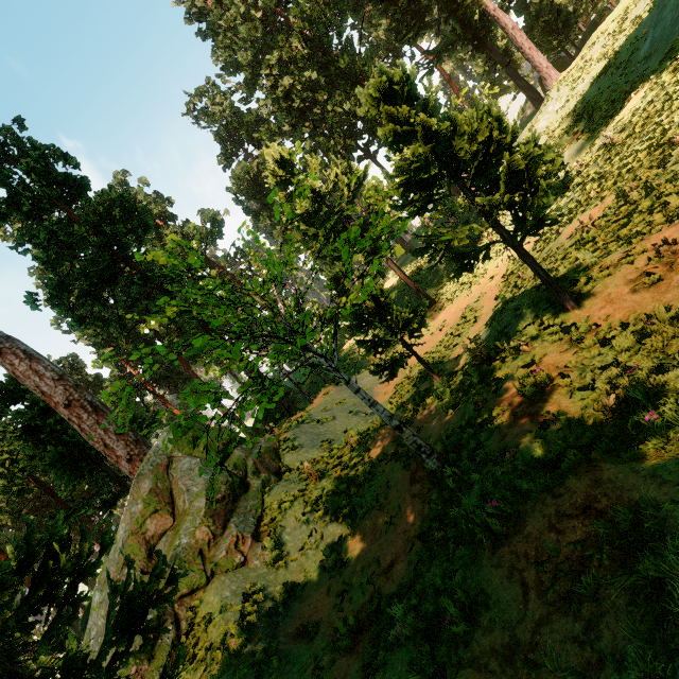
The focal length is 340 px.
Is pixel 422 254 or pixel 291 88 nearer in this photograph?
pixel 422 254

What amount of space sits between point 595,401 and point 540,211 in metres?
4.51

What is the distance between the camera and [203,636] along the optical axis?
7.73m

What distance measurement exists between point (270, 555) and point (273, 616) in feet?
4.87

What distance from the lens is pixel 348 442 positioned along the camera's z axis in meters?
13.2

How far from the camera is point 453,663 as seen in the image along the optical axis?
3865 millimetres

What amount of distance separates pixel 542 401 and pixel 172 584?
6.63 m

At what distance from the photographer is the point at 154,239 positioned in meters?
44.7

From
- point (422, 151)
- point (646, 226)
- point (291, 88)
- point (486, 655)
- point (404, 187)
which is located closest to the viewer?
point (486, 655)

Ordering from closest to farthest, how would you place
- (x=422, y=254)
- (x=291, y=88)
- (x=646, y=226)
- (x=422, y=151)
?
(x=422, y=151) → (x=422, y=254) → (x=646, y=226) → (x=291, y=88)

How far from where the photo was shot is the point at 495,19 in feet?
93.1

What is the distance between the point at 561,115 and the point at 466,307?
1856cm

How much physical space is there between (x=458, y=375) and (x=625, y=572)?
1013cm

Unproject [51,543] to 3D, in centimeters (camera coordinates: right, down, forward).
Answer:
(-367, 260, 432)

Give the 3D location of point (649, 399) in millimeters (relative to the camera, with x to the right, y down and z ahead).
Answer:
(3870, 748, 4234)

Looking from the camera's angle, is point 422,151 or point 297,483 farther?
point 297,483

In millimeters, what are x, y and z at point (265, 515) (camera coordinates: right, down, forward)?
(-2309, 5499, 10633)

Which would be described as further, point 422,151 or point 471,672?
point 422,151

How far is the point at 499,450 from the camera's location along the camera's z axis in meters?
5.56

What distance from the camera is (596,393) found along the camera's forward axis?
520 centimetres

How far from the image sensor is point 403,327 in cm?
1201

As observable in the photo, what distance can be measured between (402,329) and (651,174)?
27.8 feet

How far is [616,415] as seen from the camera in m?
4.64
